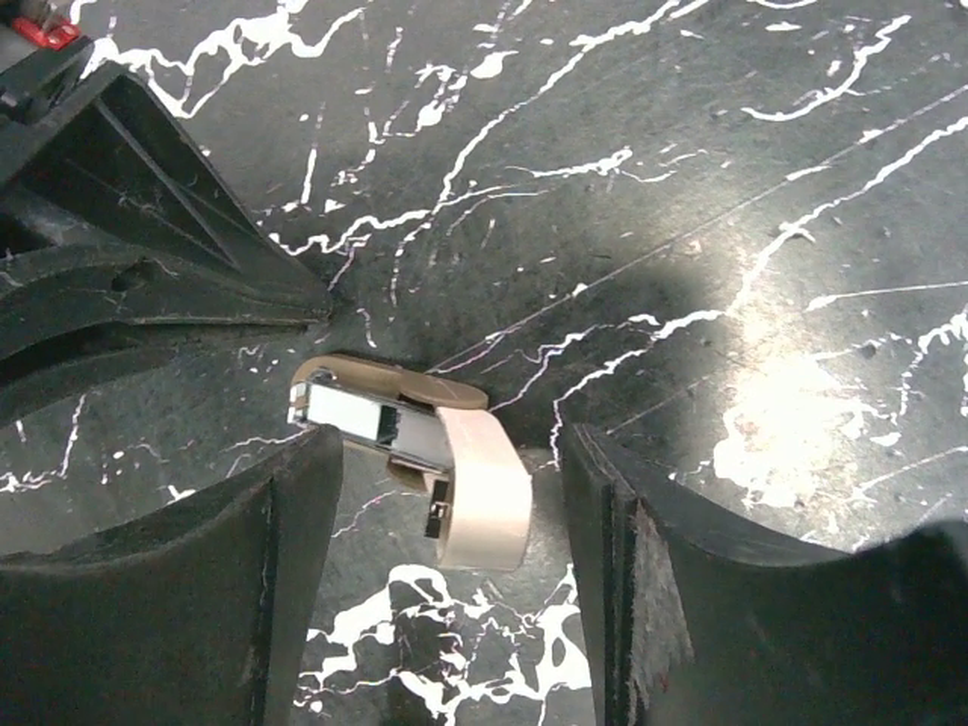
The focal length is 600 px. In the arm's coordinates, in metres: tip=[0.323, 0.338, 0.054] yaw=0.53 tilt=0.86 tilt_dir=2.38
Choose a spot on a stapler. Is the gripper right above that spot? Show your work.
Stapler: at (406, 433)
Spot straight below the gripper: (453, 435)
Gap right in the image ≈ -0.014 m
Gap up in the image ≈ 0.000 m
Image right, in the arm's axes = (cos(yaw), sin(yaw)) = (cos(0.53), sin(0.53)) = (0.863, 0.506)
Image up, in the arm's axes = (-sin(yaw), cos(yaw)) = (-0.506, 0.863)
Move = gap right × image right + gap up × image up = -0.014 × (0.863, 0.506) + 0.000 × (-0.506, 0.863) = (-0.012, -0.007) m
New position = tip + move = (0.323, 0.338) + (-0.012, -0.007) = (0.311, 0.331) m
Length of the move = √((-0.012)² + (-0.007)²) = 0.014 m
Lined up (within 0.02 m)? 0.014 < 0.02, so yes
